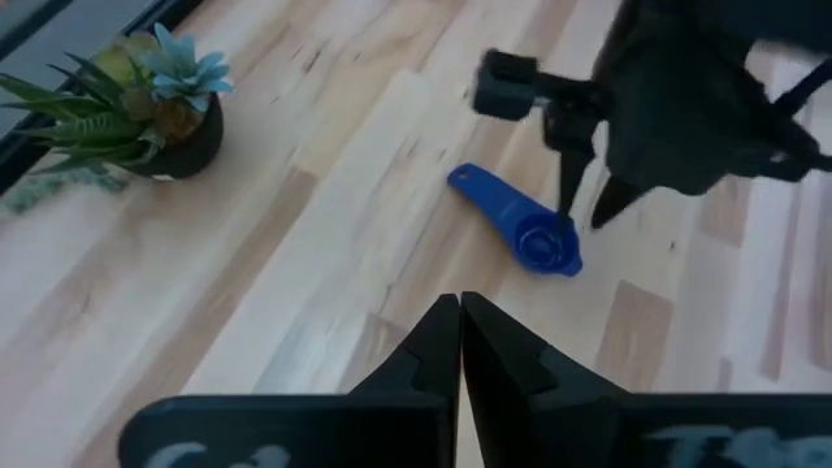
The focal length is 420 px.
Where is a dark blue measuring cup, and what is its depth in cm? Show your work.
Location: (538, 234)
Edge pixels: (464, 195), (582, 262)
Span in the image = sqrt((582 - 464)**2 + (262 - 195)**2) = 136 px
Physical span ~ 10.9 cm
Depth = focal length * physical span / span in the image = 420 * 10.9 / 136 = 33.7 cm
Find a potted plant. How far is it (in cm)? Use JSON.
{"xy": [137, 116], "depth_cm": 27.0}
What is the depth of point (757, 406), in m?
0.035
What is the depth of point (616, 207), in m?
0.267
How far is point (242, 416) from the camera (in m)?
0.035
